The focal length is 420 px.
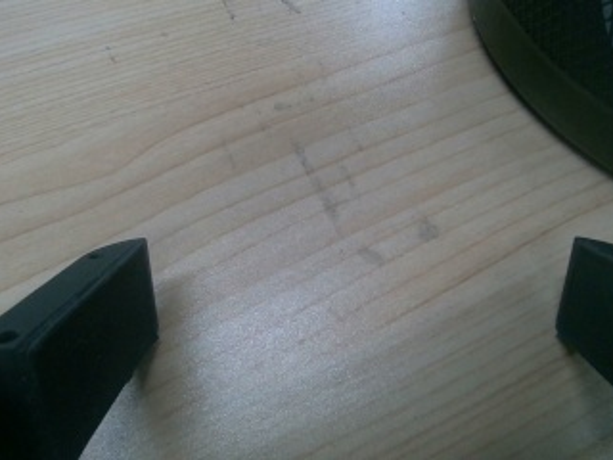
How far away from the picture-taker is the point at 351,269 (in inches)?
4.44

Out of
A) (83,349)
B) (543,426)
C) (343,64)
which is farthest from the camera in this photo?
(343,64)

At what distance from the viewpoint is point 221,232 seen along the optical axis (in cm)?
11.8

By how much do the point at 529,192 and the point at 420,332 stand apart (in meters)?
0.06

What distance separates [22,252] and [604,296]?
14.1cm

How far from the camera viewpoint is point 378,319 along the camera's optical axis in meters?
0.11

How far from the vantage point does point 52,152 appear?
0.13 meters

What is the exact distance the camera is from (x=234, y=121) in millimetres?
134

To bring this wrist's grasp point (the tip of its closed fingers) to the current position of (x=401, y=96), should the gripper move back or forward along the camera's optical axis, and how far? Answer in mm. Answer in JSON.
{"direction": "forward", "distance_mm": 24}

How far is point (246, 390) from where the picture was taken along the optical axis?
0.10 metres

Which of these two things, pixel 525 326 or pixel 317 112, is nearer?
pixel 525 326

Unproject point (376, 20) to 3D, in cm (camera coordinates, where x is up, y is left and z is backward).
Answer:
(7.8, -2.6, -15.3)

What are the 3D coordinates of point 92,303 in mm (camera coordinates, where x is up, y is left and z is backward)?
(-12, 35, -67)

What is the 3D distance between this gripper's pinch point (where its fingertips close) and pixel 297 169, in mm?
32

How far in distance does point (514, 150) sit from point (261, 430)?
109mm

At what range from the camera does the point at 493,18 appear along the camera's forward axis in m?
0.13

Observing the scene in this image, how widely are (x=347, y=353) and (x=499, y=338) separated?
39 millimetres

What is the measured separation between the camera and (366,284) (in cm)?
11.1

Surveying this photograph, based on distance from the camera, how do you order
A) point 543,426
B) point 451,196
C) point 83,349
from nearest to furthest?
1. point 83,349
2. point 543,426
3. point 451,196

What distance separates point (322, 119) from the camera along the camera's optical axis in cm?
13.4

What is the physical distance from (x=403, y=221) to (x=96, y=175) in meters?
0.09

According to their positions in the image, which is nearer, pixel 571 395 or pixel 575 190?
pixel 571 395

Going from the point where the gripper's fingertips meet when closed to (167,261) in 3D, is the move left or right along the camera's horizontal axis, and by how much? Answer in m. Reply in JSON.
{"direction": "left", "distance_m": 0.049}

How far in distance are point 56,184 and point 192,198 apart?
42 mm

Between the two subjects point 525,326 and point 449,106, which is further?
point 449,106

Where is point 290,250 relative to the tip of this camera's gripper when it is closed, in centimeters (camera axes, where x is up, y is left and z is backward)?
(0.2, 1.6, -0.2)

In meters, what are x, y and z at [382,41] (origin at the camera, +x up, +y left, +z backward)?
(0.068, -0.027, -0.149)
